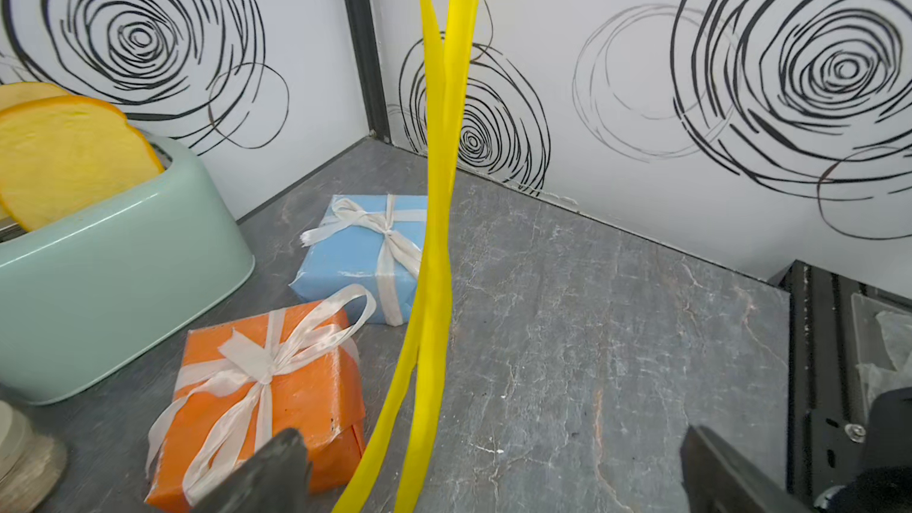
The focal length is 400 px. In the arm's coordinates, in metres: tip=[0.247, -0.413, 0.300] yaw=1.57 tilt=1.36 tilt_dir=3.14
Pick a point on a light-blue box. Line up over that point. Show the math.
Light-blue box: at (363, 250)
Spot straight below the gripper: below the picture
Offset right in the picture ≈ -0.136 m
Offset up in the picture ≈ 0.276 m
Picture right, in the arm's axes = (cos(yaw), sin(yaw)) = (cos(1.57), sin(1.57)) = (0.001, 1.000)
Picture up, in the arm's axes = (-sin(yaw), cos(yaw)) = (-1.000, 0.001)
Move = offset right × picture right + offset up × picture up = -0.136 × (0.001, 1.000) + 0.276 × (-1.000, 0.001) = (-0.276, -0.136) m
Target = tip + move = (0.247, -0.413) + (-0.276, -0.136) = (-0.029, -0.549) m
Distance to move = √((-0.276)² + (-0.136)²) = 0.308 m
Lined up before moving (within 0.02 m)? 0.308 ≥ 0.02, so no
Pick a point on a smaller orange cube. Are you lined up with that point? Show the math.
Smaller orange cube: at (270, 382)
Spot straight below the gripper: below the picture
Offset right in the picture ≈ -0.176 m
Offset up in the picture ≈ 0.132 m
Picture right, in the arm's axes = (cos(yaw), sin(yaw)) = (cos(1.57), sin(1.57)) = (0.001, 1.000)
Picture up, in the arm's axes = (-sin(yaw), cos(yaw)) = (-1.000, 0.001)
Move = offset right × picture right + offset up × picture up = -0.176 × (0.001, 1.000) + 0.132 × (-1.000, 0.001) = (-0.132, -0.176) m
Target = tip + move = (0.247, -0.413) + (-0.132, -0.176) = (0.115, -0.589) m
Distance to move = √((-0.132)² + (-0.176)²) = 0.220 m
Lined up (within 0.02 m)? 0.220 ≥ 0.02, so no
